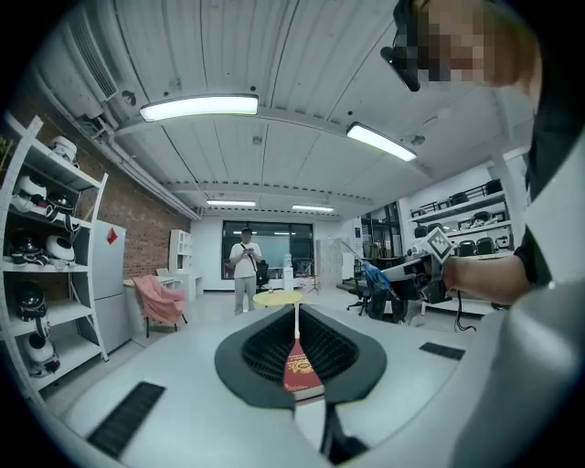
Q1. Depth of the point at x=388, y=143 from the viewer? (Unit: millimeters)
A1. 1371 millimeters

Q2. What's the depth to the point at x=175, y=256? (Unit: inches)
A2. 118.2 inches

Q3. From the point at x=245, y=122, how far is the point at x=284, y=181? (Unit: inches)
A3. 66.1 inches

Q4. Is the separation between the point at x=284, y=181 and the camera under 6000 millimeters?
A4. Yes

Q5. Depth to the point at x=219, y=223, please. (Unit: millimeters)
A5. 4669 millimeters

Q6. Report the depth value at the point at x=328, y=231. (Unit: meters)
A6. 5.770 meters

